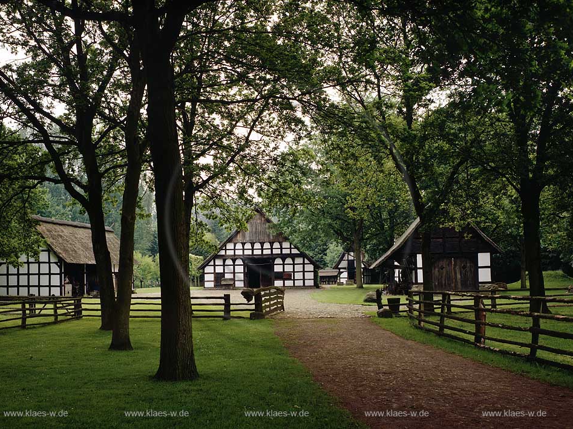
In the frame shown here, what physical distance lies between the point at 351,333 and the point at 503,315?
882 cm

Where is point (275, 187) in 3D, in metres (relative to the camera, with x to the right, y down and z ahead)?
(-0.44, -1.05, 19.18)

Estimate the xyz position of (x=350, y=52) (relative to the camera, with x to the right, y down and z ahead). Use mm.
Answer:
(1482, -3778, 11735)

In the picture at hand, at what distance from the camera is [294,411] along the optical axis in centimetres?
729

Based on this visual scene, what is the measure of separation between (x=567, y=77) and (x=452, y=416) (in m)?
9.75

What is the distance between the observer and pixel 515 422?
673 cm

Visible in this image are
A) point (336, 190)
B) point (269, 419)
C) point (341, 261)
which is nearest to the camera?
point (269, 419)

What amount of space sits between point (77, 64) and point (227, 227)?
839cm

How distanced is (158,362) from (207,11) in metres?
10.4

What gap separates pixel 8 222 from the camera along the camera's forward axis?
17.8 m

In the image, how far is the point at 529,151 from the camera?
18228mm

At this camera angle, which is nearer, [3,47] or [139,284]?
[3,47]

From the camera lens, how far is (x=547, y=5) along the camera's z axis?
6548 millimetres

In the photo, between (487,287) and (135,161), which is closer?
(135,161)

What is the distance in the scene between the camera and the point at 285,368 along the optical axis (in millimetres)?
10665

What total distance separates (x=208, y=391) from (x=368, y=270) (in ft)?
195

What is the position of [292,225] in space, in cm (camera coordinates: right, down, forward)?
(65, 114, 5411)

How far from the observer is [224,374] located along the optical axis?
32.3 feet

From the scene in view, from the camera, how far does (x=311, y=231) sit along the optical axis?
5226 cm

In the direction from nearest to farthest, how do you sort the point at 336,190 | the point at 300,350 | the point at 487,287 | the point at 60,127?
the point at 300,350, the point at 60,127, the point at 487,287, the point at 336,190

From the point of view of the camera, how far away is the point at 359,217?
44947 millimetres

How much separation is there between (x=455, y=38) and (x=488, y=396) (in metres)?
5.69

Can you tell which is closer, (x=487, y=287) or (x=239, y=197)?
(x=239, y=197)
